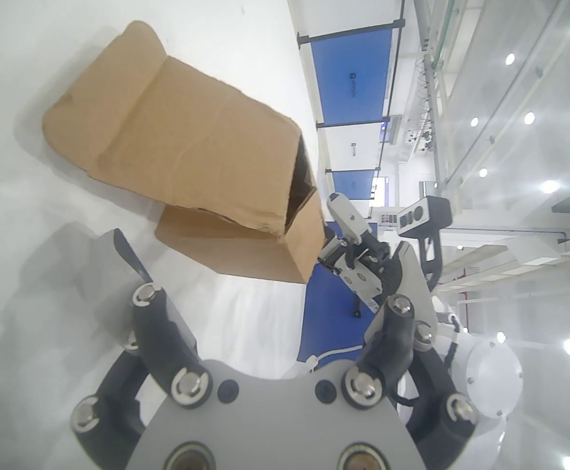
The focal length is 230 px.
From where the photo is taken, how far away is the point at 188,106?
0.335ft

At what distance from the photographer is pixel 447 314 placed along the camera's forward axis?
219mm

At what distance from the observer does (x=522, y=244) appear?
4564mm

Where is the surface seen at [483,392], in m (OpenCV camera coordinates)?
(0.186, 0.148, 0.204)

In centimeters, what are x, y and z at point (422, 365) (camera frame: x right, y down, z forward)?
(4.9, 4.6, 8.1)

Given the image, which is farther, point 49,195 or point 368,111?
point 368,111

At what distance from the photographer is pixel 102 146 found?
85 millimetres

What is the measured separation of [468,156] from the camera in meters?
5.007

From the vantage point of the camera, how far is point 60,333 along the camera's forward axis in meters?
0.087

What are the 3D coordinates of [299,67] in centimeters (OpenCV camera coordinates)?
(2.7, -32.1, 42.9)

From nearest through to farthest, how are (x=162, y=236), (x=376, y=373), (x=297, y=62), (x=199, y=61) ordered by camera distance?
(x=376, y=373) < (x=162, y=236) < (x=199, y=61) < (x=297, y=62)

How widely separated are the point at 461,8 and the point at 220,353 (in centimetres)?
669.5

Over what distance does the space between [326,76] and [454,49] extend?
417.5 cm

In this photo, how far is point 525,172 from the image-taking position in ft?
13.609

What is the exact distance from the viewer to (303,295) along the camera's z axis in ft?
1.845

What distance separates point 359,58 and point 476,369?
3.393 m

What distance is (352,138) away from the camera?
3851mm

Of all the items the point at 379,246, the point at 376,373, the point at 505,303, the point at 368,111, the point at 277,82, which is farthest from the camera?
the point at 505,303

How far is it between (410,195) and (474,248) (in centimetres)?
196.5

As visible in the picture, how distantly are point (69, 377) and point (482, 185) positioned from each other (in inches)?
275.64

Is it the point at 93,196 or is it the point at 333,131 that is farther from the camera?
the point at 333,131

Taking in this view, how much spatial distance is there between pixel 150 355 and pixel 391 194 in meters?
6.805

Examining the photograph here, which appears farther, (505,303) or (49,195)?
(505,303)
